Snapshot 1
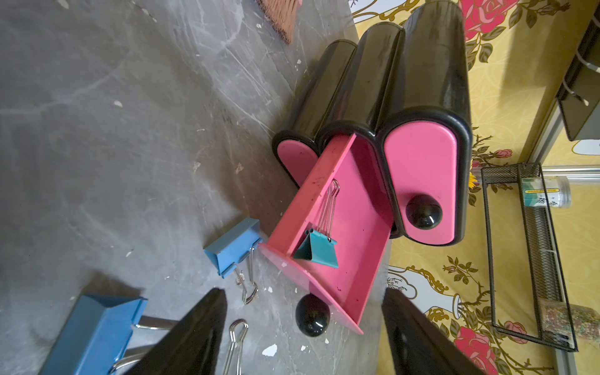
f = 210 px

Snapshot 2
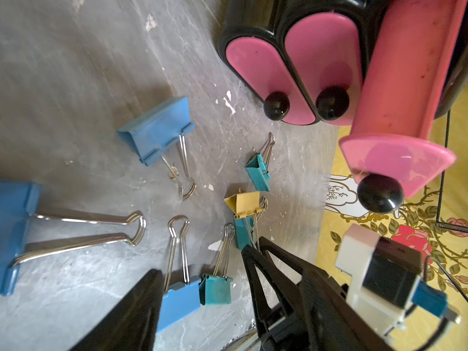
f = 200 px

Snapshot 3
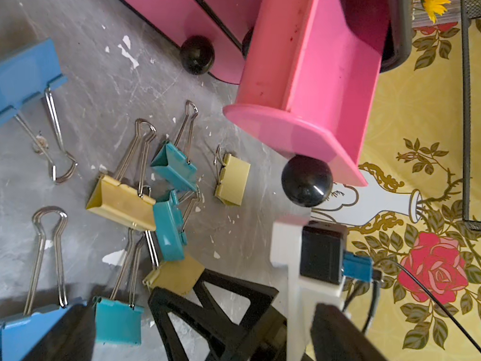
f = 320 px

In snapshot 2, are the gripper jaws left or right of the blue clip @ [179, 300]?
right
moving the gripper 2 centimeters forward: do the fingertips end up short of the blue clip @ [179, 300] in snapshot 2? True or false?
true
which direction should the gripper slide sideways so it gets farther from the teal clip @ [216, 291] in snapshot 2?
right
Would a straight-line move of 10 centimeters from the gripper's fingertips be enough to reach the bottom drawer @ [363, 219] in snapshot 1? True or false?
false
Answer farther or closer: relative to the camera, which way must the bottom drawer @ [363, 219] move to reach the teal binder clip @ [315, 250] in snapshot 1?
closer
